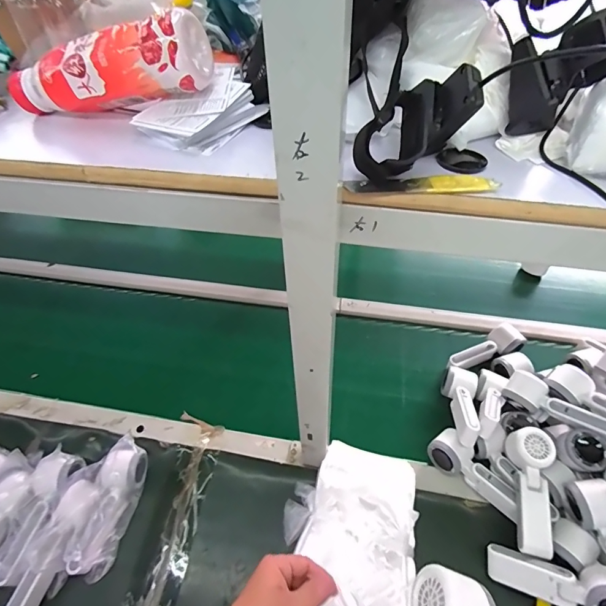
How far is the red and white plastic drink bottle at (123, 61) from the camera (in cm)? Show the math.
Opposite edges: (8, 85), (210, 45)
Real size ~ 19.5 cm
Size in pixels = sqrt((210 - 8)**2 + (85 - 45)**2) = 206 px
Focal length ~ 380 px
Distance from the camera = focal length * real size / size in pixels = 380 * 19.5 / 206 = 36.0 cm
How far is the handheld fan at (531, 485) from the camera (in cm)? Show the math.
Opposite edges: (530, 427), (530, 555)
Real size ~ 19.3 cm
Size in pixels = 555 - 427 = 128 px
Distance from the camera = focal length * real size / size in pixels = 380 * 19.3 / 128 = 57.3 cm
